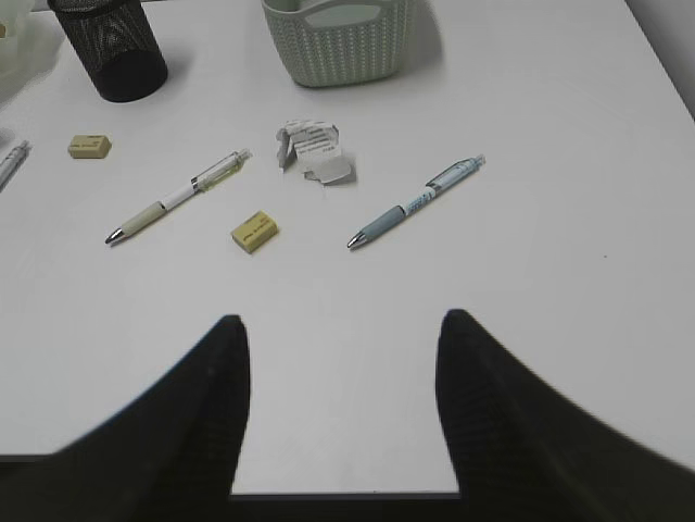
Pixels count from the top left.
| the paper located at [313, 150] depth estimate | 451 millimeters |
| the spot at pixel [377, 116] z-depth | 505 millimeters |
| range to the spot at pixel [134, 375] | 366 millimeters |
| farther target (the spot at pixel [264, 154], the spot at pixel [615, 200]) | the spot at pixel [264, 154] |
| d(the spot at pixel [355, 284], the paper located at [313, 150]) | 128 millimeters |
